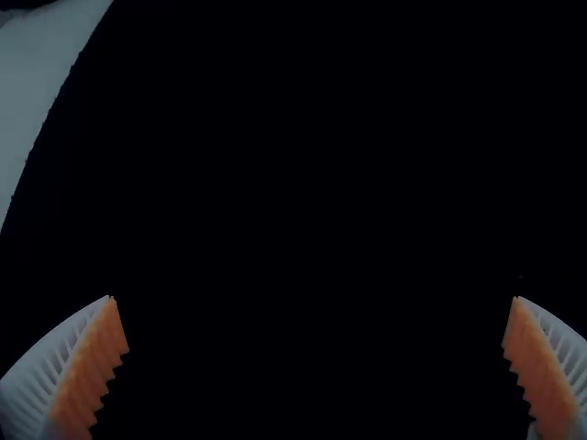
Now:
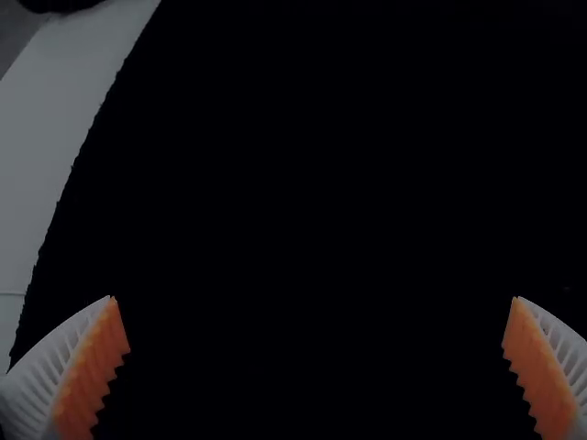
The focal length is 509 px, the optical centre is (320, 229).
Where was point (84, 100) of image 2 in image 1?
[40, 94]
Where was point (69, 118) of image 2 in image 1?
[25, 113]
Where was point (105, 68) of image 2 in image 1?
[62, 62]
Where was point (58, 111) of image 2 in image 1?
[15, 106]
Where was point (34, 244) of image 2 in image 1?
out of view
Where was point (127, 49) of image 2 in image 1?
[83, 43]
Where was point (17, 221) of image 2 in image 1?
out of view
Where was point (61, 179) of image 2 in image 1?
[16, 173]
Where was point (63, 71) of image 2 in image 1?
[22, 66]
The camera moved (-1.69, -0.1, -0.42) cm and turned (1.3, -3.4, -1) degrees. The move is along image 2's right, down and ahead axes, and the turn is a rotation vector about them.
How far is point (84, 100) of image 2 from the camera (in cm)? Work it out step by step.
Match in image 1: (40, 94)
Lens distortion: too large to triangulate
Estimated depth ≈ 41.6 cm
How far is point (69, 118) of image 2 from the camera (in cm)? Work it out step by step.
Match in image 1: (25, 113)
Lens distortion: too large to triangulate
Estimated depth ≈ 40.0 cm
